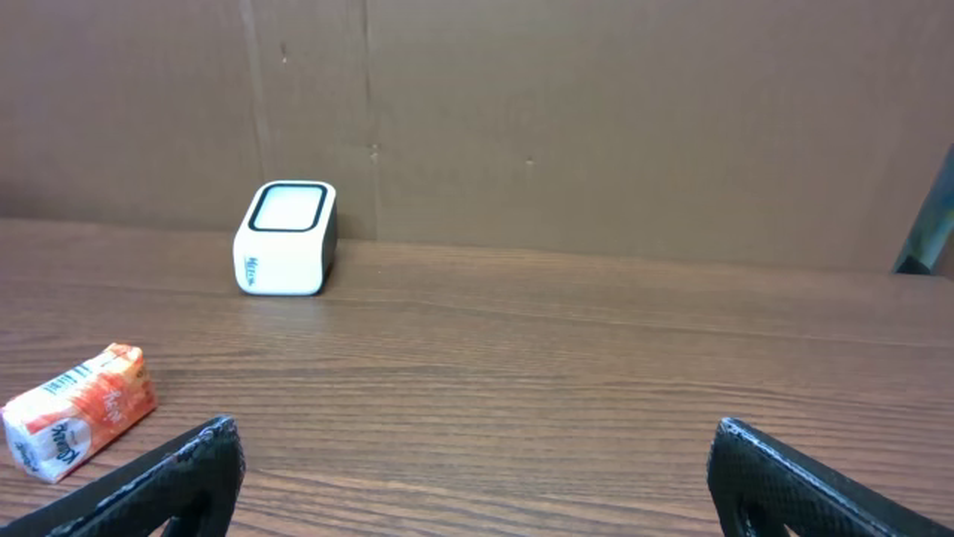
how far left or right do the fingers have to go to be in line with the orange packet -> 24.5 centimeters left
Is the orange packet still farther away than 30 centimeters along the line the tool tip is pointing? Reply YES or NO. -> NO
